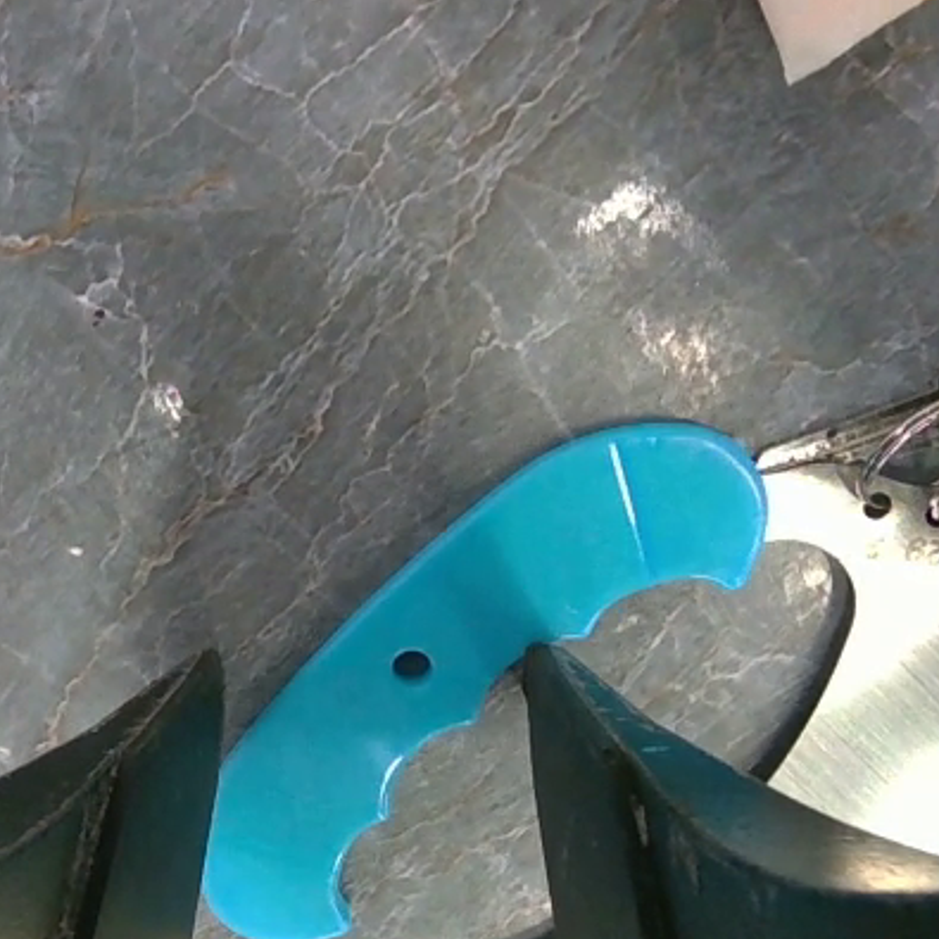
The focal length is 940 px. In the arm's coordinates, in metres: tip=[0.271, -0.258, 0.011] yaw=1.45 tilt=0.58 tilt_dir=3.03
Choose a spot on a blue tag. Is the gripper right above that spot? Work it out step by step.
Blue tag: at (490, 626)
Where the gripper would land: (373, 671)
Error right in the picture ≈ 0.018 m
Error up in the picture ≈ 0.008 m
Picture right, in the arm's axes = (cos(yaw), sin(yaw)) = (cos(1.45), sin(1.45)) = (0.121, 0.993)
Picture up, in the arm's axes = (-sin(yaw), cos(yaw)) = (-0.993, 0.121)
Move = error right × picture right + error up × picture up = 0.018 × (0.121, 0.993) + 0.008 × (-0.993, 0.121) = (-0.006, 0.019) m
Target = tip + move = (0.271, -0.258) + (-0.006, 0.019) = (0.265, -0.239) m
Distance to move = √((-0.006)² + 0.019²) = 0.01992 m
Lined up (within 0.02 m)? 0.01992 < 0.02, so yes
